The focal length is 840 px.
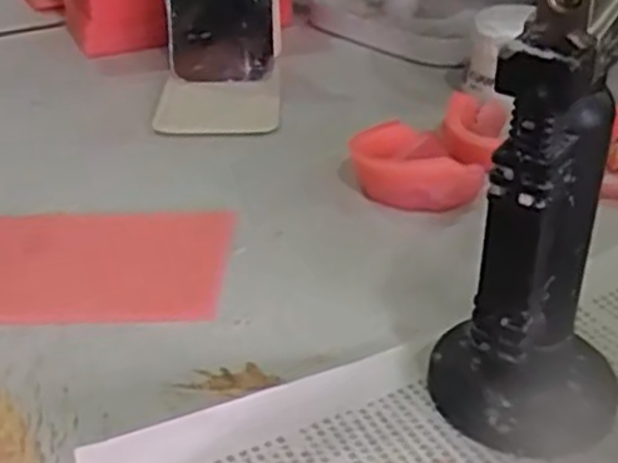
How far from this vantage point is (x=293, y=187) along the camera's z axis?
0.42 metres

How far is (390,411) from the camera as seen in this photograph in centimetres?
27.9

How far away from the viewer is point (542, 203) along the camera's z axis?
0.21 meters

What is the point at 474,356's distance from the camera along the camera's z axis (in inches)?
11.29

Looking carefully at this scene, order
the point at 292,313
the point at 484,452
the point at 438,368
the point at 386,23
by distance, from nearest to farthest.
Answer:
the point at 484,452, the point at 438,368, the point at 292,313, the point at 386,23

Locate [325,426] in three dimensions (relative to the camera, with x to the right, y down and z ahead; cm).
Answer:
(0.5, 6.1, 26.9)

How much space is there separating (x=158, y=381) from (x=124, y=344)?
21mm

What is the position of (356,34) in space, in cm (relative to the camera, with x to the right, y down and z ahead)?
(3.4, -13.9, 58.7)

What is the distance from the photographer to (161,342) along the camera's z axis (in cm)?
30.4

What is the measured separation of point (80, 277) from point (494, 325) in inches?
7.78

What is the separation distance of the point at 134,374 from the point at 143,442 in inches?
1.76

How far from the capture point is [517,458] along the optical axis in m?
0.26

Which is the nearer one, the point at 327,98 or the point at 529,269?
the point at 529,269

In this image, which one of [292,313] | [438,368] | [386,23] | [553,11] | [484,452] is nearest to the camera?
[553,11]

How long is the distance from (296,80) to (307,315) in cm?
24.8

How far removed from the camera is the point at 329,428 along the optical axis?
0.882 feet

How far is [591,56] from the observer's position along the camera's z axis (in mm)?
202

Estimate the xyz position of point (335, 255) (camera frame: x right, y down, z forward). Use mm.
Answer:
(11, 10, 358)

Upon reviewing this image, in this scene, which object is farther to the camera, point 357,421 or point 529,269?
point 357,421

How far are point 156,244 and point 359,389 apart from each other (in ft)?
0.41

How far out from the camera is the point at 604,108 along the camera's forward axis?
0.23 metres

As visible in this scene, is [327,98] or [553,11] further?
[327,98]

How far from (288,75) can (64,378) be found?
294mm
